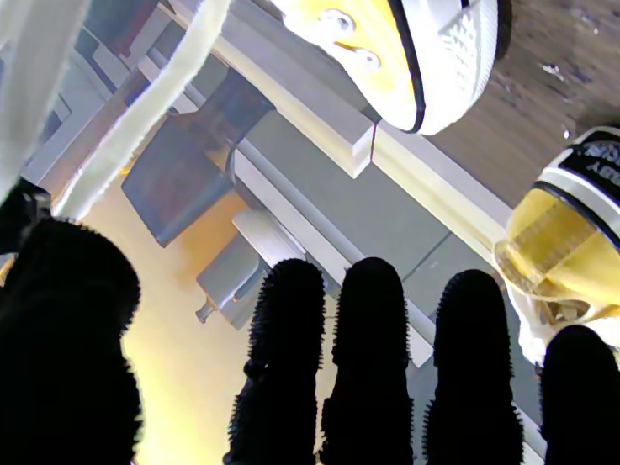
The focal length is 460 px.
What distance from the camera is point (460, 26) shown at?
138 millimetres

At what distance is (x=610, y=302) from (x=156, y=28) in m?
0.800

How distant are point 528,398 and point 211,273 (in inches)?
16.68

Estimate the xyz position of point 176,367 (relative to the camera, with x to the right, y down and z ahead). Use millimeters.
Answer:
(-179, 185, 633)

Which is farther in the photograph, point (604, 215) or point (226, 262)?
point (226, 262)

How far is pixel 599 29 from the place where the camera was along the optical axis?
125 millimetres

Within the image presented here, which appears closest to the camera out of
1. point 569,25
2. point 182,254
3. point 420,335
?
point 569,25

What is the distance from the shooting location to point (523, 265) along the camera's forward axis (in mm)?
160

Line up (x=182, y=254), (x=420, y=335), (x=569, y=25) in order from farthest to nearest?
(x=182, y=254)
(x=420, y=335)
(x=569, y=25)

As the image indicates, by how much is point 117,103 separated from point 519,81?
73.1cm

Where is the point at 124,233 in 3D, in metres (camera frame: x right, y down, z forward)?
(-0.277, 0.004, 0.734)

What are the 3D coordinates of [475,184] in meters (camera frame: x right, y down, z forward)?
(0.167, -0.048, 0.451)

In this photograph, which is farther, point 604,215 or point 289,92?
point 289,92

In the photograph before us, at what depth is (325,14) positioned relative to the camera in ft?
0.465

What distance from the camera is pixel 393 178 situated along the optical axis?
21.20 inches

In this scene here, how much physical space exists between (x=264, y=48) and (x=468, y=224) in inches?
14.96

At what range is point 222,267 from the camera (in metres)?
0.631

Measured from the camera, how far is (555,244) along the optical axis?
0.153 metres

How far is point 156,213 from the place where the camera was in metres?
0.710

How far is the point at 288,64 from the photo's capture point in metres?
0.632

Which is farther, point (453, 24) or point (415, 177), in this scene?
point (415, 177)

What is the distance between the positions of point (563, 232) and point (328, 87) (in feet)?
1.576

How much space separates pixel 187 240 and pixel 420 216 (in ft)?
1.101
